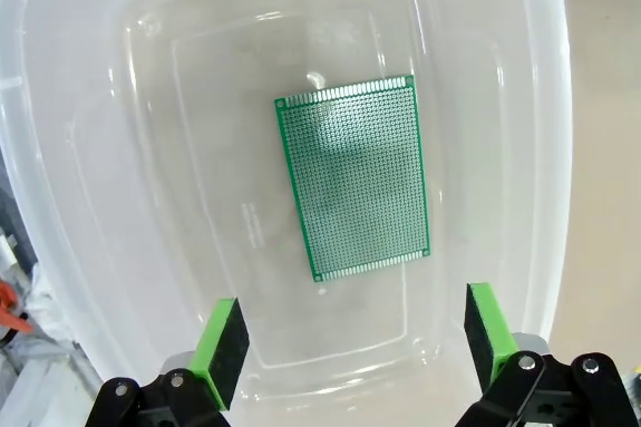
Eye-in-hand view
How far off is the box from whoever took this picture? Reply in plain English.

The depth is 14.0 centimetres.

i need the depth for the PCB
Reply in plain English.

It's about 24.2 centimetres away.

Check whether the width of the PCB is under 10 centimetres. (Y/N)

Y

